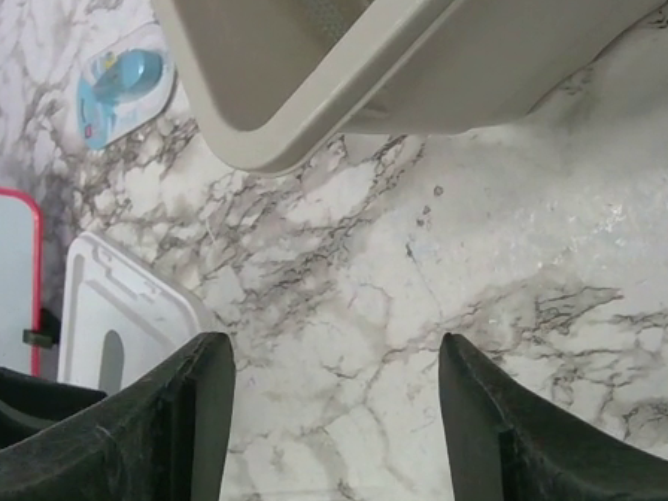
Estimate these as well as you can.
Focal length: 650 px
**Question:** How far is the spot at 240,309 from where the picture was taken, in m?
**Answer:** Roughly 0.441 metres

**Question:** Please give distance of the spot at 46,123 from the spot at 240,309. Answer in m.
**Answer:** Roughly 0.352 metres

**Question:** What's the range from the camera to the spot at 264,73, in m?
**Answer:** Roughly 0.221 metres

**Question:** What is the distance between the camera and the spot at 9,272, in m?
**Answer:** Roughly 0.613 metres

